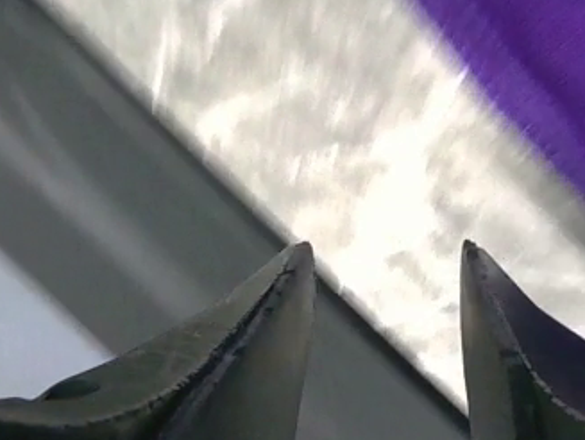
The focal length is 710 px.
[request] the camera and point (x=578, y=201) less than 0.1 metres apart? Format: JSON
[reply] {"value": false}
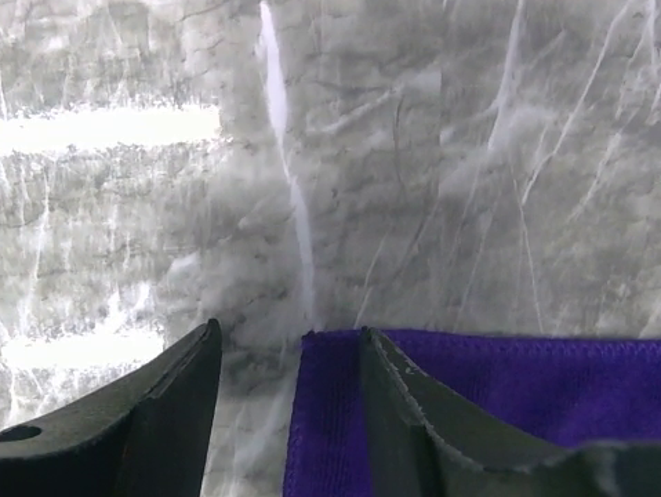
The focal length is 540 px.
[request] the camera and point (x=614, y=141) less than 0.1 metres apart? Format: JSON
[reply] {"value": false}
